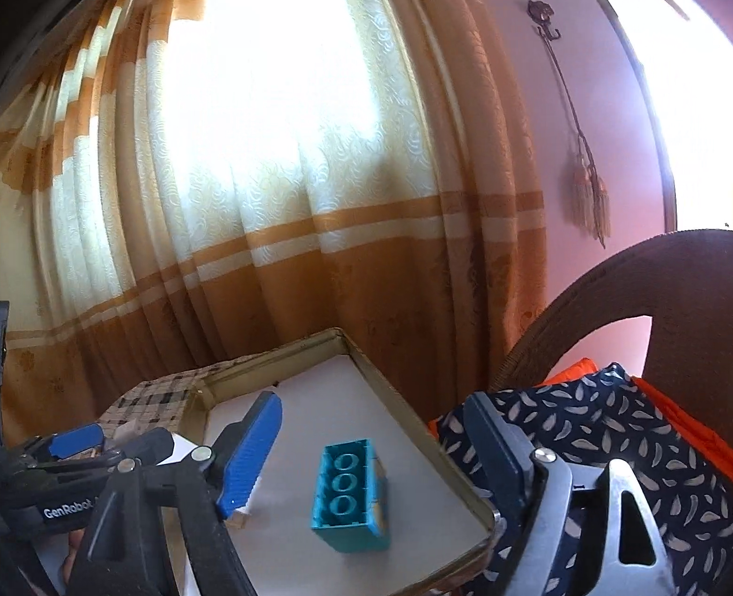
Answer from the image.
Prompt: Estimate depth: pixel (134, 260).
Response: Around 55.2 cm.

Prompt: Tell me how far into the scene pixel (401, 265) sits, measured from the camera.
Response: Roughly 52.8 cm from the viewpoint.

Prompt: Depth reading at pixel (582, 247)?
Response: It's about 47.9 cm away.

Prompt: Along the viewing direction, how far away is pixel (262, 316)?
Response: 61.3 cm, roughly.

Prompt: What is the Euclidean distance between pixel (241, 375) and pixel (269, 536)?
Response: About 20.8 cm, straight-line.

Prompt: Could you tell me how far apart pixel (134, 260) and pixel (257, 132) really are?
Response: It's about 44.5 cm.

